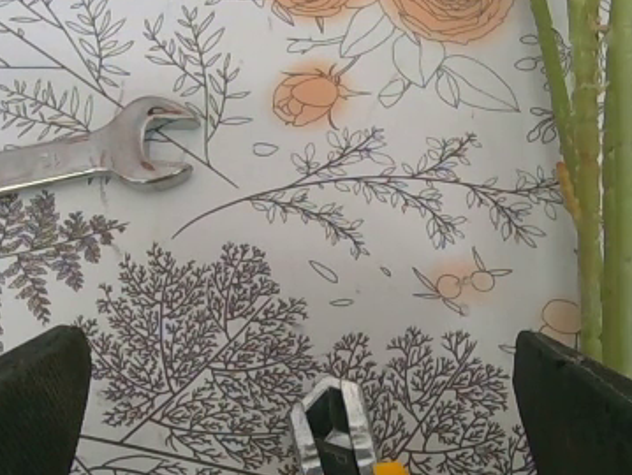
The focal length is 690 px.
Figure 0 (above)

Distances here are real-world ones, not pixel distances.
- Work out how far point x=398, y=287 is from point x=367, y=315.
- ~1.1 cm
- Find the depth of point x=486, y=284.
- ~18.4 cm
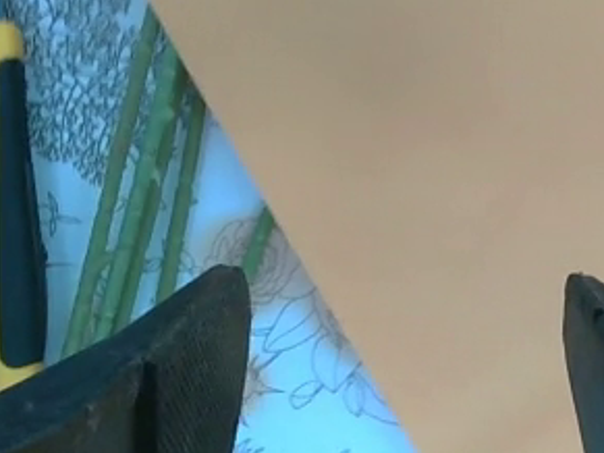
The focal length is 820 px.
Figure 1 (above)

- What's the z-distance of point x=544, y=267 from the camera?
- ~26.7 cm
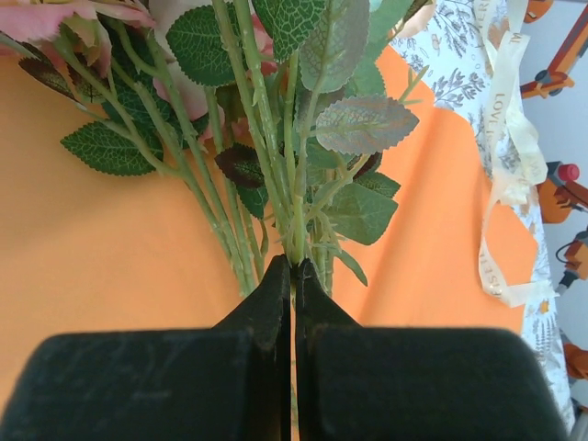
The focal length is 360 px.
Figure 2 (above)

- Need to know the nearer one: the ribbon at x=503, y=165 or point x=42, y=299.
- Point x=42, y=299
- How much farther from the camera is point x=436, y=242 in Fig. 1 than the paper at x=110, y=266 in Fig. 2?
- 9.8 cm
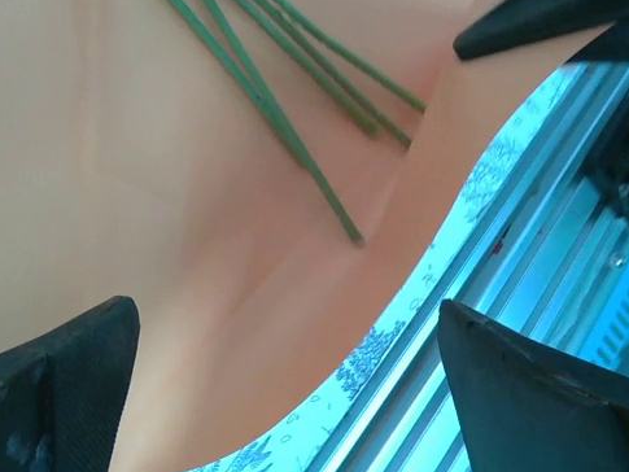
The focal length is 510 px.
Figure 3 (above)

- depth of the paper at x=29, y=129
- ~21.1 cm
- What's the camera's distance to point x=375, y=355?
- ~28.2 cm
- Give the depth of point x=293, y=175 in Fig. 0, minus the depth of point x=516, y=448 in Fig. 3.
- 9.4 cm
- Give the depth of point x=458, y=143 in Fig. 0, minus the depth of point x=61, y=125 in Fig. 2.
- 4.3 cm
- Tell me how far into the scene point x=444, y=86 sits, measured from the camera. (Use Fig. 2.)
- ~33.4 cm
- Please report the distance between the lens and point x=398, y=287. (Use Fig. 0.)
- ~18.4 cm
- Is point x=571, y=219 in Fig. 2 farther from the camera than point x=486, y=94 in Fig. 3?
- Yes
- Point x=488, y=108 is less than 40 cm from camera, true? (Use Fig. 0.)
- Yes
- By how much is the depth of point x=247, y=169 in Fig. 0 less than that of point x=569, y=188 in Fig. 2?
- 30.4 cm
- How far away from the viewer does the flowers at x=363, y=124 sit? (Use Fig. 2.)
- ~12.5 cm
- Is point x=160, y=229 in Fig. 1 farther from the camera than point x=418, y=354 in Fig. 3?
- No
